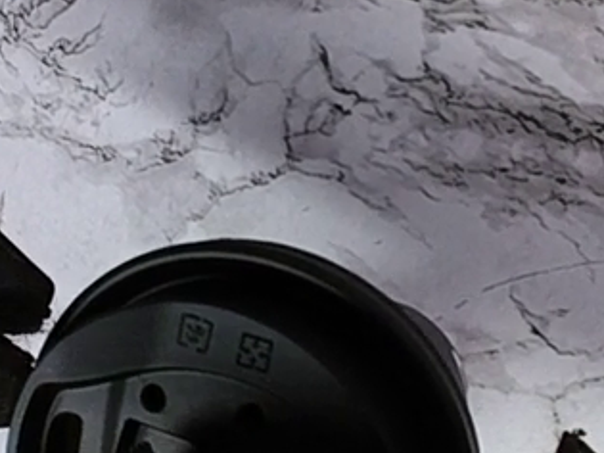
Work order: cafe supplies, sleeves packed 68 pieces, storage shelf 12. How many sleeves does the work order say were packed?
The work order says 68 pieces were packed.
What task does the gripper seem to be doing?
Possibly reaching for a cup
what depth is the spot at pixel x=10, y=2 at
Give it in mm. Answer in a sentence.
It's roughly 300 mm from the lens.
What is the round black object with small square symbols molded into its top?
It is a black plastic lid on a cup.
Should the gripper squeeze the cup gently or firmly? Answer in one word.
Gently
